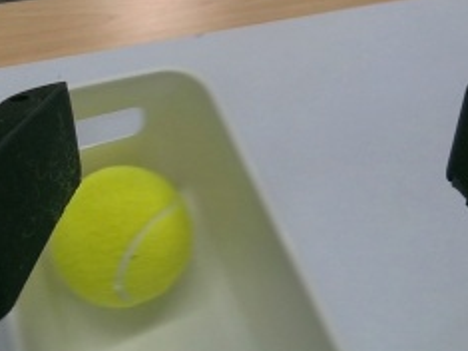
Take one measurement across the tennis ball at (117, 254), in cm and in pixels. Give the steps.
Actual size ~ 6.6 cm
Endpoints: (94, 302), (158, 174)
Apparent size = sqrt((158 - 94)**2 + (302 - 174)**2) = 143 px
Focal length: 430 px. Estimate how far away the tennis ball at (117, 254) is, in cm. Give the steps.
Distance = focal length * actual size / apparent size = 430 * 6.6 / 143 = 19.8 cm
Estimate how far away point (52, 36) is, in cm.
36.4
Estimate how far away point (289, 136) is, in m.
0.307
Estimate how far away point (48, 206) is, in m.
0.083
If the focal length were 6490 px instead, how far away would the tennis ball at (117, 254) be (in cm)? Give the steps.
Distance = focal length * actual size / apparent size = 6490 * 6.6 / 143 = 299.5 cm
